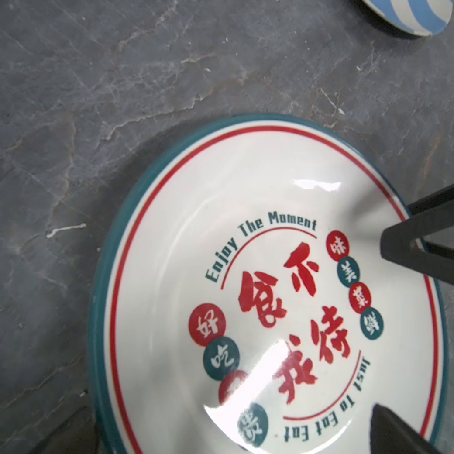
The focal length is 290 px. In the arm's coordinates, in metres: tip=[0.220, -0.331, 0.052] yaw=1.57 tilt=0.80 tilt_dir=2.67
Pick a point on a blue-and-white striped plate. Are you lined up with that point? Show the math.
Blue-and-white striped plate: at (417, 8)
Going straight down, the gripper lands at: (194, 396)
Gap right in the image ≈ 0.212 m
Gap up in the image ≈ 0.302 m
Image right, in the arm's axes = (cos(yaw), sin(yaw)) = (cos(1.57), sin(1.57)) = (0.001, 1.000)
Image up, in the arm's axes = (-sin(yaw), cos(yaw)) = (-1.000, 0.001)
Move = gap right × image right + gap up × image up = 0.212 × (0.001, 1.000) + 0.302 × (-1.000, 0.001) = (-0.302, 0.212) m
New position = tip + move = (0.220, -0.331) + (-0.302, 0.212) = (-0.082, -0.119) m
Length of the move = √((-0.302)² + 0.212²) = 0.369 m
Lined up (within 0.02 m)? 0.369 ≥ 0.02, so no
